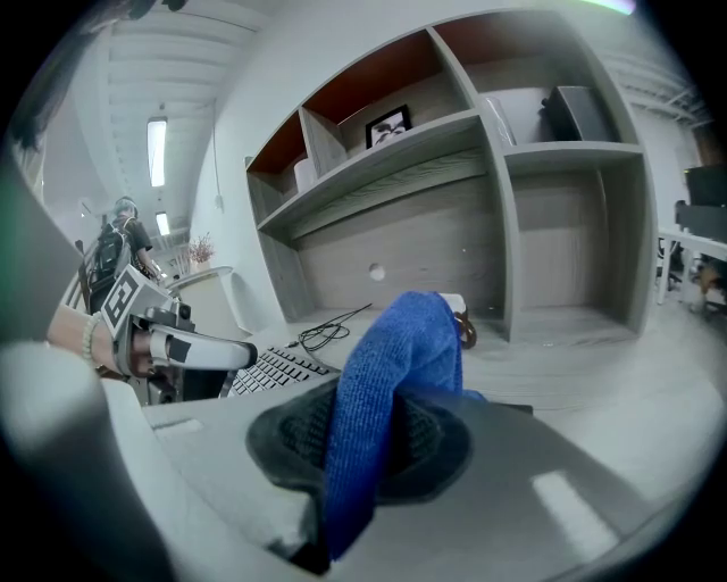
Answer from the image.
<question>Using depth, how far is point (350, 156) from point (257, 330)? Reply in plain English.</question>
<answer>157.9 centimeters</answer>
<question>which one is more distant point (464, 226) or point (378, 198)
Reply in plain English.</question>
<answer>The more distant is point (378, 198).</answer>
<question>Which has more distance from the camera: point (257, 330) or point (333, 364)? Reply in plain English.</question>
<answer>It would be point (257, 330).</answer>
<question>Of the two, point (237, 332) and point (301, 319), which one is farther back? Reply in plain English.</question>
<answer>Point (237, 332) lies farther out.</answer>
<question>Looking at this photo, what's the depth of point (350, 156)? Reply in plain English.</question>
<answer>Roughly 39.4 centimeters from the viewpoint.</answer>
